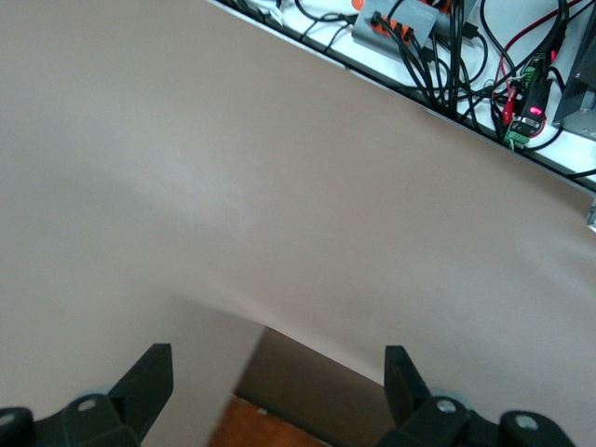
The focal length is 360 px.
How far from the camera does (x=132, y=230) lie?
48.2 cm

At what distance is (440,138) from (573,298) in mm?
269

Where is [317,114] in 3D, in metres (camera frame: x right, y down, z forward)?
(0.022, -0.152, 0.483)

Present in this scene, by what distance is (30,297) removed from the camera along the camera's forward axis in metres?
0.48

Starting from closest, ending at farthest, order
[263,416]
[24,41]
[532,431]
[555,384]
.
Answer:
[532,431] → [263,416] → [555,384] → [24,41]

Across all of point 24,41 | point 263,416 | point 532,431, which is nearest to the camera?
point 532,431

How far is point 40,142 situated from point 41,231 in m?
0.12

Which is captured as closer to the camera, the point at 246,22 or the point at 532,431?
the point at 532,431

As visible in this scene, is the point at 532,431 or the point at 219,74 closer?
the point at 532,431

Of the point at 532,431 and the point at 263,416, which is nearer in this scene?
the point at 532,431

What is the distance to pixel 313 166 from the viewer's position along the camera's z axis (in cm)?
47.9

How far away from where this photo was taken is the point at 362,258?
47.2 centimetres

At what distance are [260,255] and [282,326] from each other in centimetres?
9.7

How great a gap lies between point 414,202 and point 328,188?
0.12 metres

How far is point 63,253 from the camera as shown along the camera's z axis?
1.583 ft

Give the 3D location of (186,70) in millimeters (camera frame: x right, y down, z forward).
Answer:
(-156, -215, 490)

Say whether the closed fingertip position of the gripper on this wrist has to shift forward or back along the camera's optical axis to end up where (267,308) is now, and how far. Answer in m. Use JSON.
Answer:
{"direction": "forward", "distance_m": 0.308}

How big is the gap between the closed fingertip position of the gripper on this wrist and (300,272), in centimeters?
30.9

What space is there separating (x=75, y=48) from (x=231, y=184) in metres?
0.29

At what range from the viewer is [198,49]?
49.1 centimetres

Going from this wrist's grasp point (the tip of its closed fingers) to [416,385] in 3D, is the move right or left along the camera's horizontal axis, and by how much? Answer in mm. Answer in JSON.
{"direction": "right", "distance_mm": 48}

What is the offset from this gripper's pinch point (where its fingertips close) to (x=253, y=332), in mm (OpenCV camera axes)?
(-51, 75, 307)

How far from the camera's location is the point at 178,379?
1.548 ft

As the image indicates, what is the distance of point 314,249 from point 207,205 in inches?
6.05

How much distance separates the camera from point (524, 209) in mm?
469

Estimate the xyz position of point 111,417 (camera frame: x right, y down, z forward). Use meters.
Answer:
(-0.053, 0.053, 0.099)

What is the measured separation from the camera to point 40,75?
1.623ft
